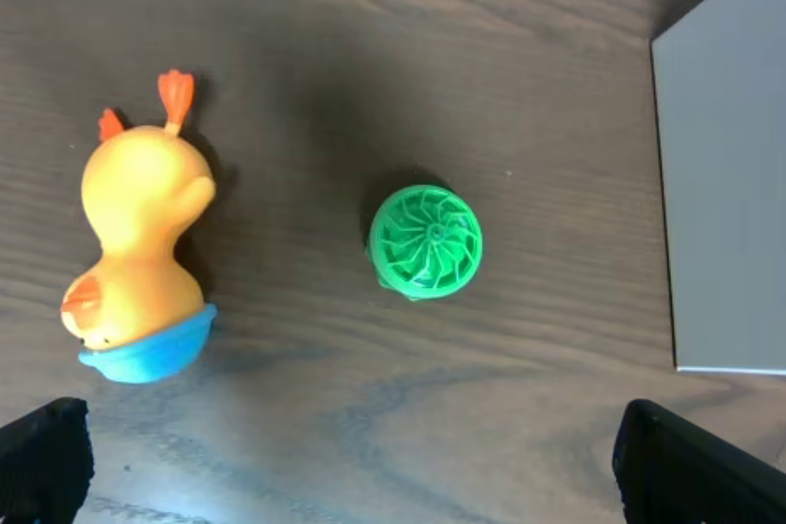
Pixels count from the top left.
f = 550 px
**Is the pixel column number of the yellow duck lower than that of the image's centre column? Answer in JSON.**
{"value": "yes"}

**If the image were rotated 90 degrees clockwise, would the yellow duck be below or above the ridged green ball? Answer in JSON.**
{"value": "above"}

